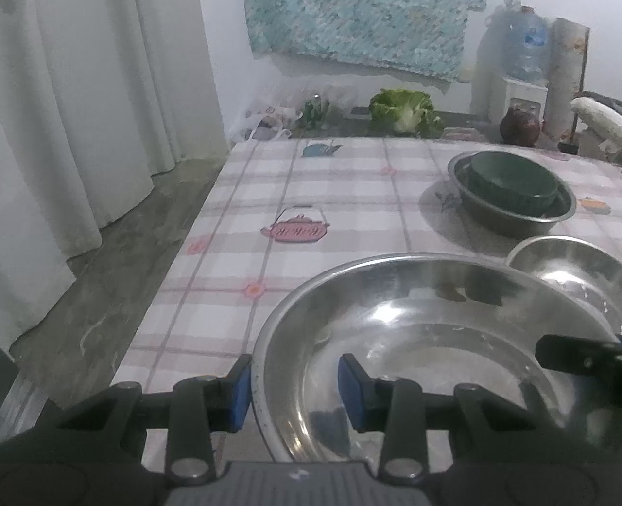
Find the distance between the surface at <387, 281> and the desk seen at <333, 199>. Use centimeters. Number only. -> 27.2
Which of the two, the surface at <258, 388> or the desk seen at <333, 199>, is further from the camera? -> desk seen at <333, 199>
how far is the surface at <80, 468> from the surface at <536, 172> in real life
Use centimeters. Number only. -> 50.8
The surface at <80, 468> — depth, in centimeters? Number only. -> 4.8
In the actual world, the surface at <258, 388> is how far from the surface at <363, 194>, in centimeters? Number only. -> 36.8
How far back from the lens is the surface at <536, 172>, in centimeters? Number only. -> 39.8
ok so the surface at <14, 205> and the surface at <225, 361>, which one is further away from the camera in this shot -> surface at <14, 205>
